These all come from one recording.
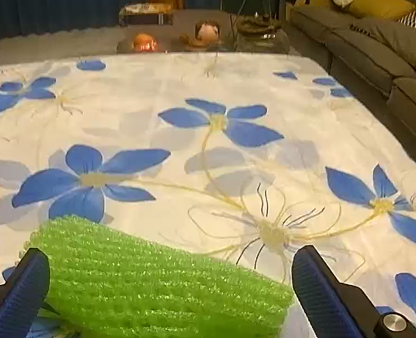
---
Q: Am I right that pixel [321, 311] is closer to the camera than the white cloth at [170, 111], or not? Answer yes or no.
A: yes
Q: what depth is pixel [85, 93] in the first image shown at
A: ~33.2cm
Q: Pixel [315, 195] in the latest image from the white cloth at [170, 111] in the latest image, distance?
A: ~15.1cm
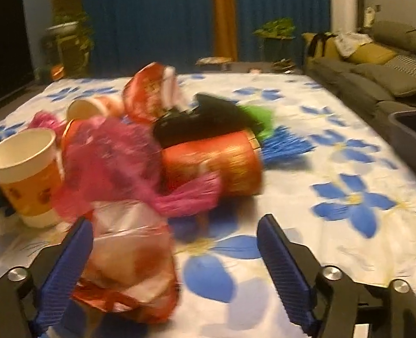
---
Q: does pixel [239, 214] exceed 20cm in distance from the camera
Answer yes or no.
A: yes
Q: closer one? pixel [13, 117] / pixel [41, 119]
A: pixel [41, 119]
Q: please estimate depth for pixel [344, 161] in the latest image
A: ~32.7cm
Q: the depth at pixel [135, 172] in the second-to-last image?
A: ~23.6cm
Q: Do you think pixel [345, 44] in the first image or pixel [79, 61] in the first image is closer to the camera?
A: pixel [79, 61] in the first image
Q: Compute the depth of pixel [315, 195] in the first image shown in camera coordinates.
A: ~22.8cm
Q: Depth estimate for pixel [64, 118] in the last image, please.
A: ~44.0cm
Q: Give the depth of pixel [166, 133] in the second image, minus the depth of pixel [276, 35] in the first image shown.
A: -49.9cm
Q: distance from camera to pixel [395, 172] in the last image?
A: ~30.1cm
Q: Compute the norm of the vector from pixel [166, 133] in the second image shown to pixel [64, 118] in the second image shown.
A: ~28.9cm
